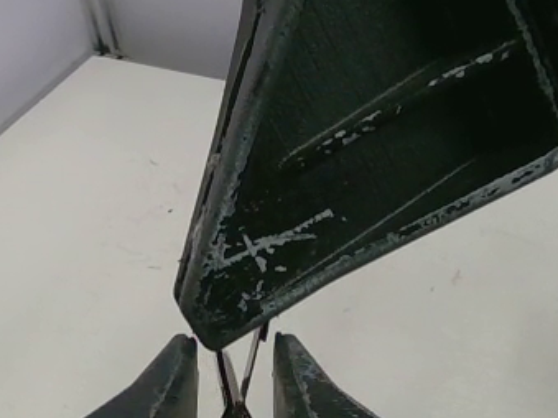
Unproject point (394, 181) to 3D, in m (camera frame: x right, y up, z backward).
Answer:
(0.023, 0.005, -0.133)

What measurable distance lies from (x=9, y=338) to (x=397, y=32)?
49.4cm

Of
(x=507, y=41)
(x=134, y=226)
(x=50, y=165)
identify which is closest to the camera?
(x=507, y=41)

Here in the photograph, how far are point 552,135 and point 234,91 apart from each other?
0.06 meters

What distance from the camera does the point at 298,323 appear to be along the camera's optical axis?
0.52 meters

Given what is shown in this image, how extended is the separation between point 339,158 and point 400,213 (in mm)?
18

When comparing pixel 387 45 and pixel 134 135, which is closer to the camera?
pixel 387 45

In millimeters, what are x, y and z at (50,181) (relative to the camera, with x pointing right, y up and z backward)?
(-243, 29, -675)

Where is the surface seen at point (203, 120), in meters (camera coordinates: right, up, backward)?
(-0.086, 0.098, -0.738)

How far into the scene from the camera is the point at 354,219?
0.432ft

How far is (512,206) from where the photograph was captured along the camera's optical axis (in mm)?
611

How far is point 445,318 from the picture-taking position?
0.52m

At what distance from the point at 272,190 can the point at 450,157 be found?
0.123 ft

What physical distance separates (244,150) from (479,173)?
4.8 cm

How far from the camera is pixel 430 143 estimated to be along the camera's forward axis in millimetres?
133

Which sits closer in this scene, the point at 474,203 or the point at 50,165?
the point at 474,203

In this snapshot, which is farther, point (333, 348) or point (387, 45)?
point (333, 348)

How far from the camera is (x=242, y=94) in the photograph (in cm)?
12.6

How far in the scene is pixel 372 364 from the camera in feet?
1.62

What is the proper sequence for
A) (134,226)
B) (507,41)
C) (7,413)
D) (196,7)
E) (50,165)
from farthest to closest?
(196,7) > (50,165) > (134,226) > (7,413) > (507,41)

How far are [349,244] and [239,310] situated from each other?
0.085 ft

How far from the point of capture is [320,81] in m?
0.12

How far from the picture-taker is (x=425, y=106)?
0.13 meters
